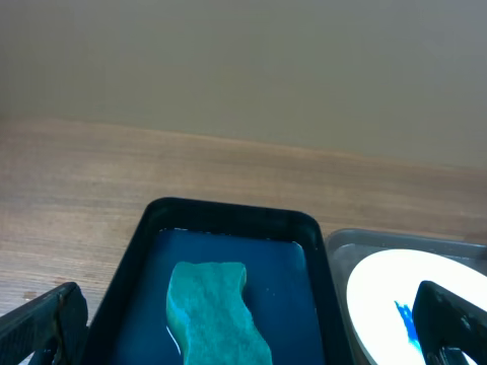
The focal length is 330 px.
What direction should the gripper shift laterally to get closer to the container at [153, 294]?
left
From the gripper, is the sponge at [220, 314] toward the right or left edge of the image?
left
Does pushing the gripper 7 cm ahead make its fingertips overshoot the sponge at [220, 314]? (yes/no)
no
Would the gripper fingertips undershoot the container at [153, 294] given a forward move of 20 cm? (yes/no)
no
